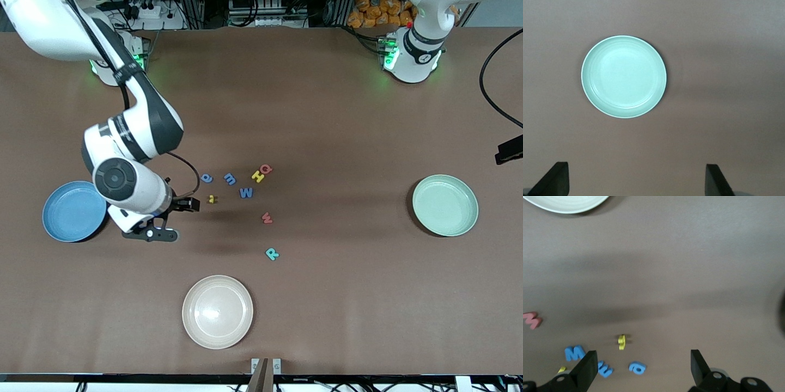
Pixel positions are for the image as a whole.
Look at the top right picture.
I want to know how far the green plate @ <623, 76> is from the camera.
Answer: Around 0.562 metres.
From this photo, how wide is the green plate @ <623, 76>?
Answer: Around 0.200 metres.
